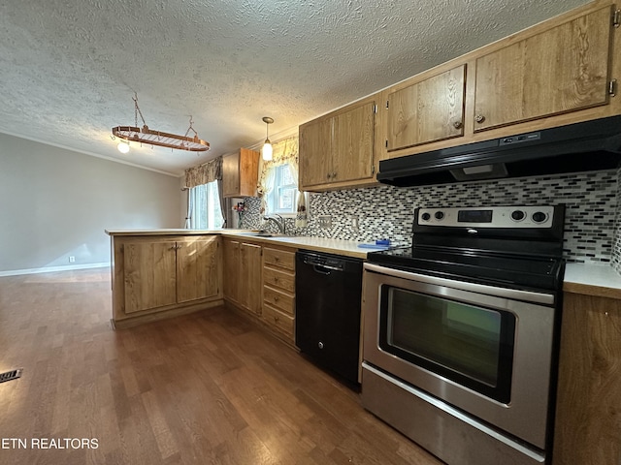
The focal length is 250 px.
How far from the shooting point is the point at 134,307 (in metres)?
2.49

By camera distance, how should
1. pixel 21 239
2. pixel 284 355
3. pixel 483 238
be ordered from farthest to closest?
pixel 21 239 > pixel 284 355 > pixel 483 238

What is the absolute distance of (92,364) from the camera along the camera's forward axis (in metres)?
1.83

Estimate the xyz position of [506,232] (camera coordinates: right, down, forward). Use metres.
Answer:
(1.07, 0.00, 1.36)

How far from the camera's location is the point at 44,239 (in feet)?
16.2

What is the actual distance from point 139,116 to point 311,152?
8.60 ft

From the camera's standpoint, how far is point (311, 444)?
122 cm

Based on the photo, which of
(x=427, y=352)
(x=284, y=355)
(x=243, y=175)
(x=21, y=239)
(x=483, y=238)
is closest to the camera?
(x=427, y=352)

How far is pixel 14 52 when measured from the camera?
2.13m

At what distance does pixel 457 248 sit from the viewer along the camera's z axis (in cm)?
150

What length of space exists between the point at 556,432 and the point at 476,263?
647 millimetres

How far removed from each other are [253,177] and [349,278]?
246 cm

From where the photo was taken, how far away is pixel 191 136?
3586mm

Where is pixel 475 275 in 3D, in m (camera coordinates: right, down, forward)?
(0.68, 0.18, 1.01)

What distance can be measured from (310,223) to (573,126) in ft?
6.80

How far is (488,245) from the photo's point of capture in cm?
140

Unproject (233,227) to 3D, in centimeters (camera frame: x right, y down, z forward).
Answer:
(-129, -9, 414)

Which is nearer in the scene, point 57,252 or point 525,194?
point 525,194

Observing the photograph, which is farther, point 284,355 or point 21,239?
point 21,239

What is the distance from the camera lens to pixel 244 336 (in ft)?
7.55

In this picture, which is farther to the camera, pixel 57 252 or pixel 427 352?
pixel 57 252

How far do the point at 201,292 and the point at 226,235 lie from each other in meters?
0.72

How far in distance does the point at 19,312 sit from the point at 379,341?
3.93m
